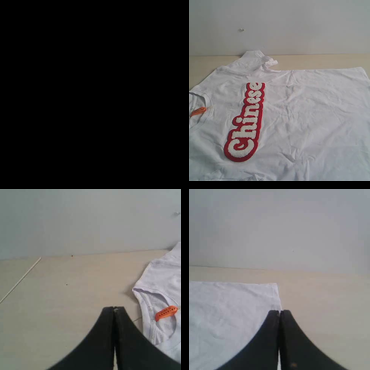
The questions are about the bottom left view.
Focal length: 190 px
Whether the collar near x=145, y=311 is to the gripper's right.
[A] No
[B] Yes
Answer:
B
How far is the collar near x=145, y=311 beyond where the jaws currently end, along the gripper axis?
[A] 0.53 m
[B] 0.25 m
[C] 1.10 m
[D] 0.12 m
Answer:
B
